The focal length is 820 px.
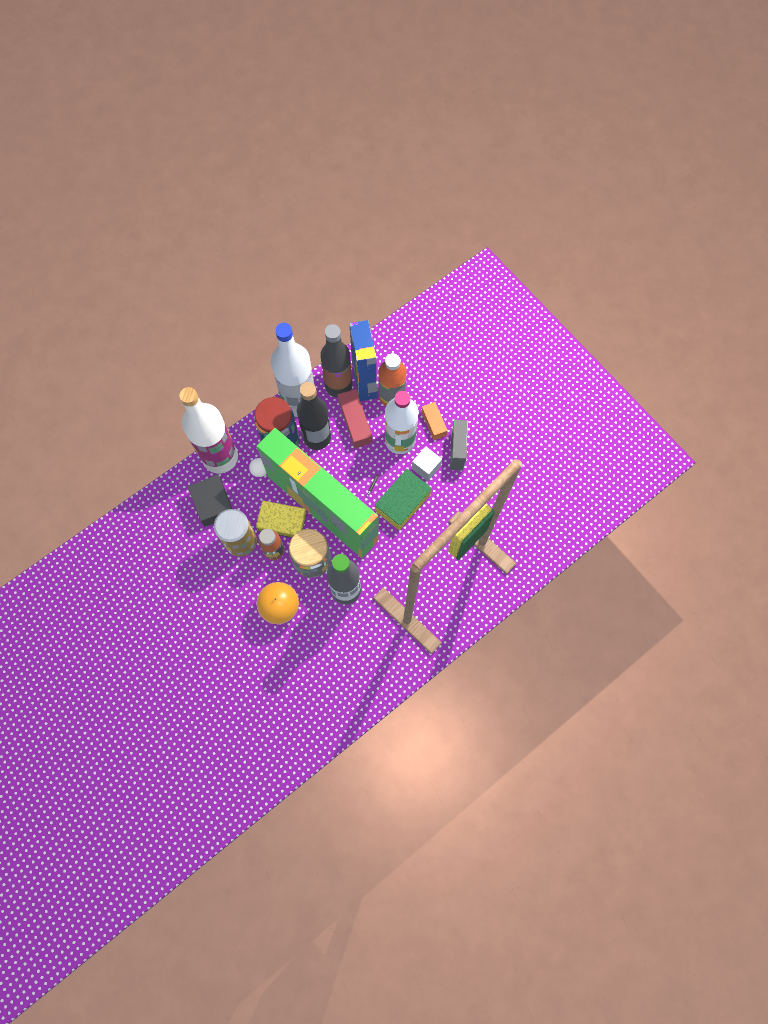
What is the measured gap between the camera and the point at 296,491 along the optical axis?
1.620m

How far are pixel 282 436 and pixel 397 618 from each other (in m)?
0.422

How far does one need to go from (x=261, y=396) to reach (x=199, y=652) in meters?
1.082

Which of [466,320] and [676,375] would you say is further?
[676,375]

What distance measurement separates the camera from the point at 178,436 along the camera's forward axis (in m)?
2.457

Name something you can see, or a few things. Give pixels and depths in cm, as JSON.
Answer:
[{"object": "bottle", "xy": [207, 433], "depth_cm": 154.2}, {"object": "block", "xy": [434, 421], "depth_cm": 173.4}]

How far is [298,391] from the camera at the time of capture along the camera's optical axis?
1650mm

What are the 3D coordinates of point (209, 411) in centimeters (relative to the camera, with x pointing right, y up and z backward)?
(-32.5, 18.7, -152.8)

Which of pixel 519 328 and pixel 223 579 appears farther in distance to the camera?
pixel 519 328

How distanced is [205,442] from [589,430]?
2.641 ft

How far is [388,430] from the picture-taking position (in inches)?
65.01

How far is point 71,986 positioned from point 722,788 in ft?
5.655

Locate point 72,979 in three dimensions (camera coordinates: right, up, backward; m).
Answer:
(-0.768, -1.153, -2.026)

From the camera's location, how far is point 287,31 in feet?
9.586

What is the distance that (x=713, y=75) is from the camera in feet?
9.412

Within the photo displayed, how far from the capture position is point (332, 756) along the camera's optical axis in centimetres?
155.8

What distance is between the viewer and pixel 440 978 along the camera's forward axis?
6.656 ft

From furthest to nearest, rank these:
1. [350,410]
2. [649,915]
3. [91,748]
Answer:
[649,915], [350,410], [91,748]
